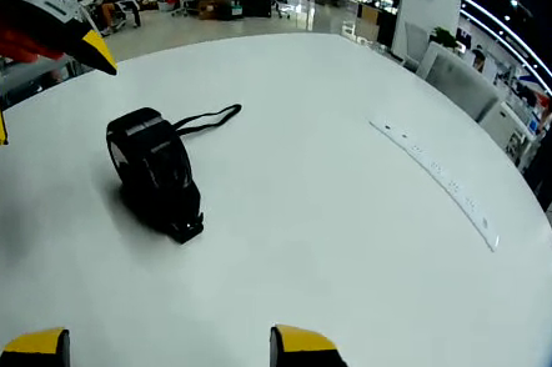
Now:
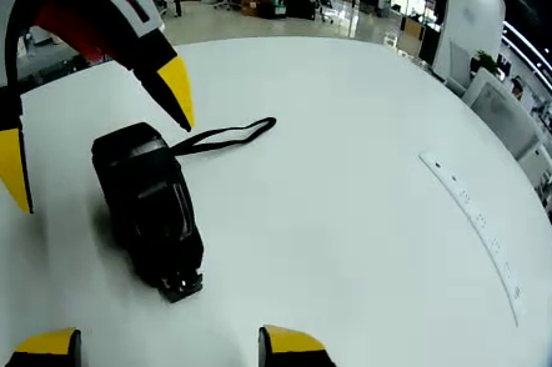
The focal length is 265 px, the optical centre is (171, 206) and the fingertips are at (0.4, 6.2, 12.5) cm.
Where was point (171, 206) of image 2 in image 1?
[177, 157]
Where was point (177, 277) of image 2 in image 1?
[183, 221]
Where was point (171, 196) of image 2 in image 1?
[176, 149]
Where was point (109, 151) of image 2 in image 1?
[125, 127]
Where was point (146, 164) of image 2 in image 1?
[154, 133]
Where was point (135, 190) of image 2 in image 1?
[149, 147]
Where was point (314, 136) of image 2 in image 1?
[276, 117]
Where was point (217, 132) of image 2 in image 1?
[194, 118]
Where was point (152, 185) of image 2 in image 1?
[161, 143]
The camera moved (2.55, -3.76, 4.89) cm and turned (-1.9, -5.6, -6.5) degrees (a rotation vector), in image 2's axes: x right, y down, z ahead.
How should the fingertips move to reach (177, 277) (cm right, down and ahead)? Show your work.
Match in image 1: (183, 221)
Lens distortion: small
With the camera's turn undone = (183, 221) rotated by (1.9, 5.6, 6.5) degrees = (208, 215)
Shift in y = 215 - 277 = -62 px
Pixels from centre = 215 - 206 = 9 px
Depth = (focal length · move down - pixels from centre · move ahead) / shift = (265 · (-3.76) - 9 · 4.89) / (-62) = (-996.4 - 44.01) / (-62) = -1040.41 / (-62) = 16.8 cm
Right of the camera ≈ 0.4 cm
Down from the camera ≈ 4.7 cm
From the fingertips = (right, down, depth) - fingertips = (0.4, 4.7, 16.8) - (0.4, 6.2, 12.5) = (0.0, -1.5, 4.3) cm
Would the fingertips close on that exact spot? no
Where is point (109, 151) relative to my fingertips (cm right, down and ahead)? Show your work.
Match in image 1: (125, 127)
Lens distortion: small
With the camera's turn undone = (125, 127) rotated by (1.9, 5.6, 6.5) degrees = (161, 115)
Shift in x = 161 - 109 = 52 px
Pixels from centre = 161 - 171 = -10 px
Depth = (focal length · move right - pixels from centre · move ahead) / shift = (265 · 2.55 - (-10) · 4.89) / 52 = (675.75 - (-48.9)) / 52 = 724.65 / 52 = 13.9 cm
Right of the camera ≈ -3.4 cm
Down from the camera ≈ -3.0 cm
From the fingertips = (right, down, depth) - fingertips = (-3.4, -3.0, 13.9) - (0.4, 6.2, 12.5) = (-3.8, -9.2, 1.4) cm
Would the fingertips close on that exact spot? no
